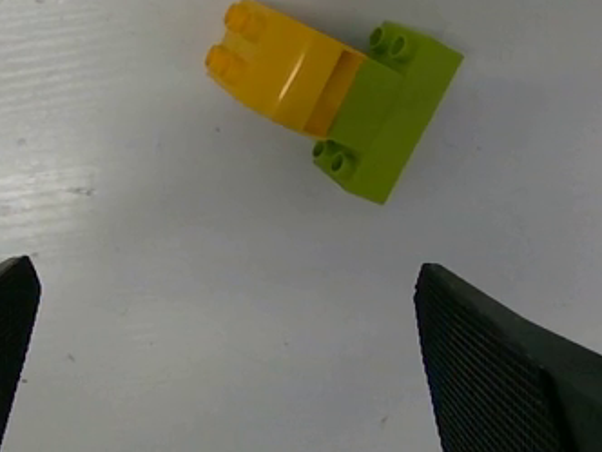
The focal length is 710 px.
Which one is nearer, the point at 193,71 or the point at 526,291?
the point at 193,71

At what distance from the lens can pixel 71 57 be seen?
0.266 metres

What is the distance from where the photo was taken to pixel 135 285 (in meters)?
0.302

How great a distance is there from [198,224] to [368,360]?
103 mm

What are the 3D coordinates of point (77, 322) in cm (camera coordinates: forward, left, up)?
(30.3, 9.7, -4.1)

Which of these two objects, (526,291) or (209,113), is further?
(526,291)

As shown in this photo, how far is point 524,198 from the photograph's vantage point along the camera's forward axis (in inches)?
12.48

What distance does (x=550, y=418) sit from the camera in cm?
8.6

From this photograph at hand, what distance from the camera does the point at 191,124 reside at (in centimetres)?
28.2

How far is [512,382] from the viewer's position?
0.323ft

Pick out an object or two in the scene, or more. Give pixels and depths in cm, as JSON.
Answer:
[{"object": "loose orange-yellow brick", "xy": [272, 71], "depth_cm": 22.7}, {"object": "loose lime green brick", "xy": [390, 111], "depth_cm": 25.8}]

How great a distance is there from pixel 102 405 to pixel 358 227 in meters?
0.140

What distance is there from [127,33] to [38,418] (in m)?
0.176

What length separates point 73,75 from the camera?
10.57 inches

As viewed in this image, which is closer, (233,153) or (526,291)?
(233,153)

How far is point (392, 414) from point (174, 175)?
155mm

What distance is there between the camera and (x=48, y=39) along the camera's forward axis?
262 mm

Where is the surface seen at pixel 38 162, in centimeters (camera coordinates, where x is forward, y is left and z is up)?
(27.8, 10.5, 2.5)
